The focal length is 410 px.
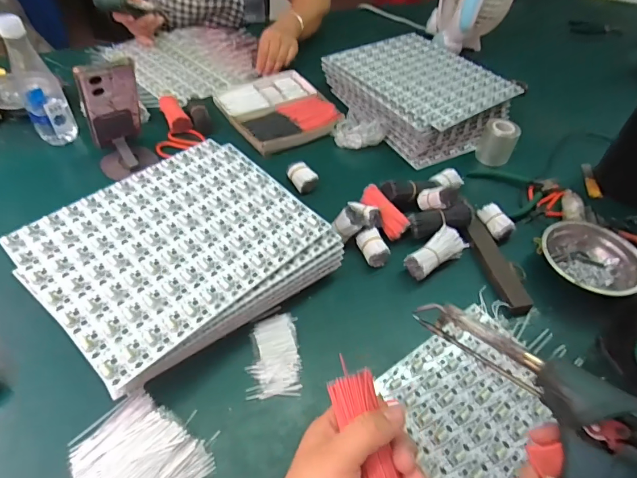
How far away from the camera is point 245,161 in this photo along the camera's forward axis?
602mm

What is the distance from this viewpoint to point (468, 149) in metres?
0.788

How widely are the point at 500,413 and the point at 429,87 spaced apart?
23.08 inches

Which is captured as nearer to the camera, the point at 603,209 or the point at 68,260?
the point at 68,260

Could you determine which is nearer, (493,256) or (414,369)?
(414,369)

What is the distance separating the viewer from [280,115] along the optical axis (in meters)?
0.800

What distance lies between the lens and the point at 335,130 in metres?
0.767

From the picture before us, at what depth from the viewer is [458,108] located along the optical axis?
735mm

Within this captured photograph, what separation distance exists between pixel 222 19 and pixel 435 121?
68.0 cm

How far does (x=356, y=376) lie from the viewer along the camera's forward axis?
11.05 inches

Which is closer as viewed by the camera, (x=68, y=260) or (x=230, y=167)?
(x=68, y=260)

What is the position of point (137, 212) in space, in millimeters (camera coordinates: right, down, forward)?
(-222, -32, 506)

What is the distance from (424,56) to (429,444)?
764mm

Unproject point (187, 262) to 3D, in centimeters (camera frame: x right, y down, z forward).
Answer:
(-14.6, 2.6, 45.8)

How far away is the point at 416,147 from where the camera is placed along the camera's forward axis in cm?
74.8

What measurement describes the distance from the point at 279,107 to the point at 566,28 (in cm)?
125.4

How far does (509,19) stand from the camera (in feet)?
5.235

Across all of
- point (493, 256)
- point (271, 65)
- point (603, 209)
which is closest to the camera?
point (493, 256)

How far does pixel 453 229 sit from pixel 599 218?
0.299 meters

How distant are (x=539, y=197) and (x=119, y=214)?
642 millimetres

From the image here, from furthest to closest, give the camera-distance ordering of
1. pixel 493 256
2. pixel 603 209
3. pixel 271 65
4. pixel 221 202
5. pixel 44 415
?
pixel 271 65
pixel 603 209
pixel 493 256
pixel 221 202
pixel 44 415

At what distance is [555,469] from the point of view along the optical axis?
10.85 inches

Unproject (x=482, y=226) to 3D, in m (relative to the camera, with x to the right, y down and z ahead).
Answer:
(0.243, -0.019, 0.613)
